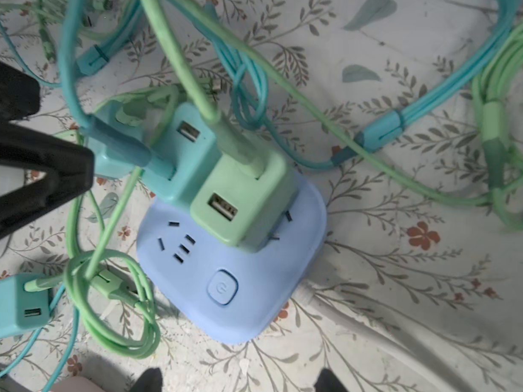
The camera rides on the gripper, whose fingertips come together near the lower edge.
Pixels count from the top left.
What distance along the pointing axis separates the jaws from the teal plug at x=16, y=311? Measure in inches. For the fingertips to be even with the teal plug at x=16, y=311, the arm must advance 3.8 inches.
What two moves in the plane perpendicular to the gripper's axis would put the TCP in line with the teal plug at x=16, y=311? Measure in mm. The alignment correction needed for the teal plug at x=16, y=311 in the end effector's frame is 159 millimetres left and 60 millimetres down.
